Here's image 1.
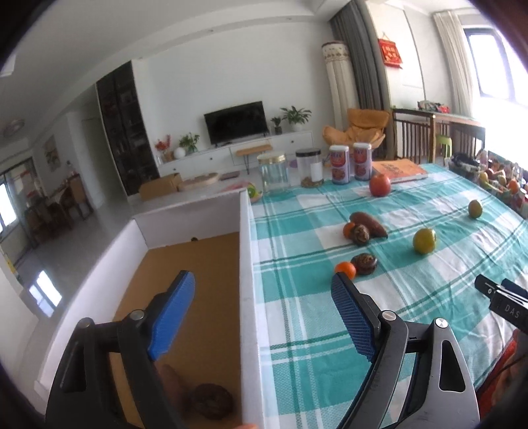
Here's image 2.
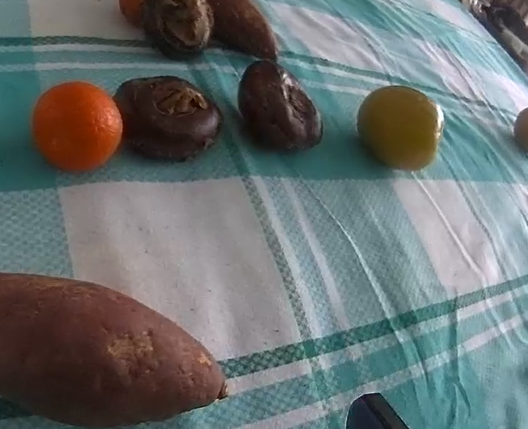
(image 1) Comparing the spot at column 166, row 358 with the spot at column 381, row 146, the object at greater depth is the spot at column 381, row 146.
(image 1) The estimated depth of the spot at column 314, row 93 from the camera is 8 ft.
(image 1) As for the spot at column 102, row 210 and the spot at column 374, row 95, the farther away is the spot at column 102, row 210.
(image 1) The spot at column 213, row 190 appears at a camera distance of 8 ft.
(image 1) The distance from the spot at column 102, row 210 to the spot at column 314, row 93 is 14 ft.
